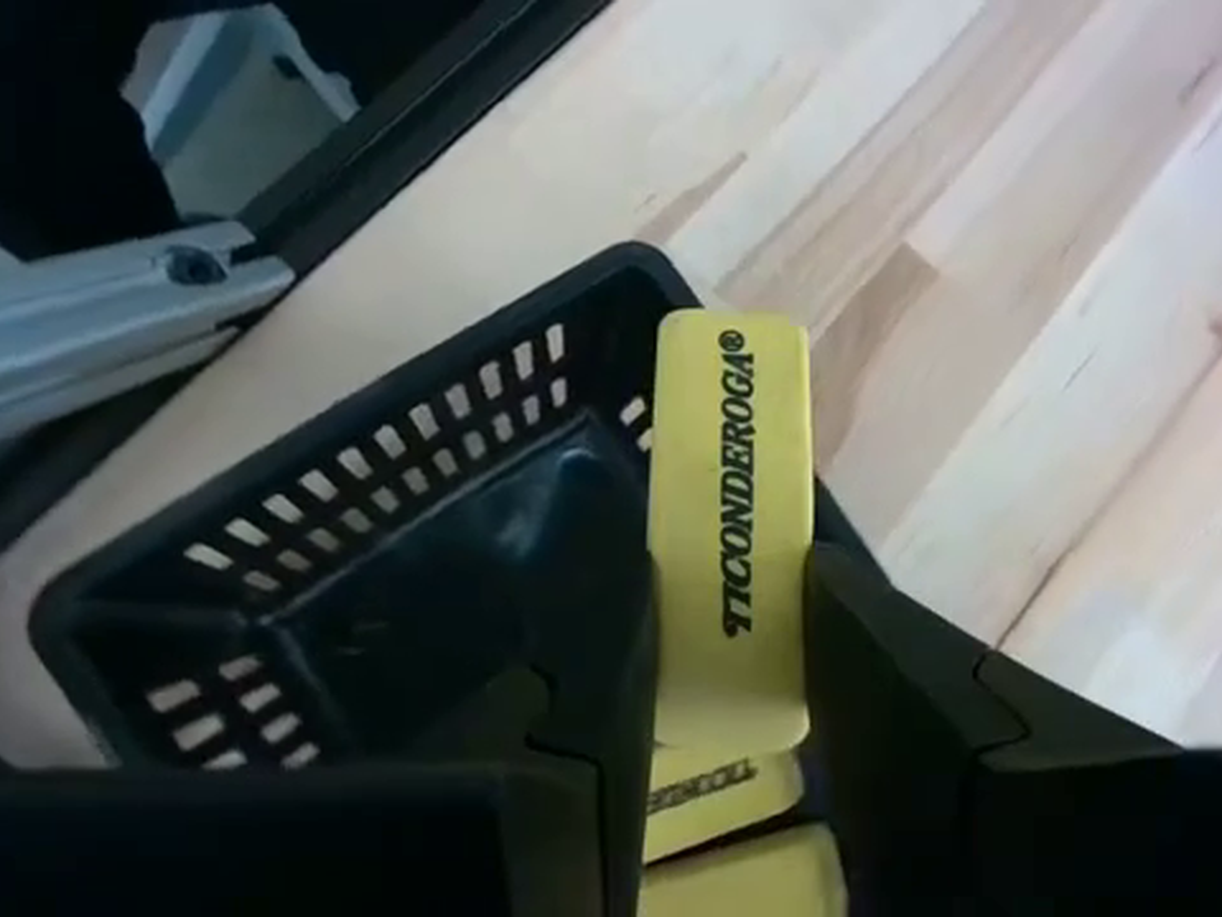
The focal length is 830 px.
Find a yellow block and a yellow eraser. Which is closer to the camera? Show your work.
Yellow block: pixel (772, 877), depth ≈ 17.4 cm
Yellow eraser: pixel (731, 447), depth ≈ 10.7 cm
Compare the depths: 10.7 < 17.4
Closer: yellow eraser
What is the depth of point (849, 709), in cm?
9.0
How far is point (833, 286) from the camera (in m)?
0.213
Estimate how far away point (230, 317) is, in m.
0.178
